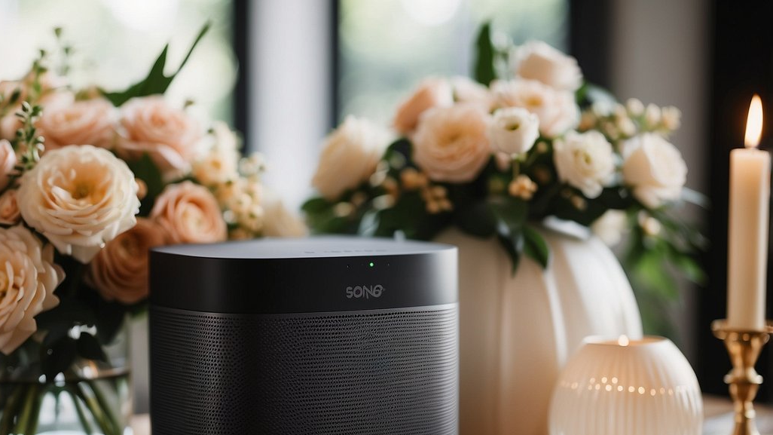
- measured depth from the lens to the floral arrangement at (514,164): 1.11 m
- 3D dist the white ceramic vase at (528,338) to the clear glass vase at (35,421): 0.34 m
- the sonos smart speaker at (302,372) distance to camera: 0.96 m
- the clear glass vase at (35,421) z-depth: 1.07 m
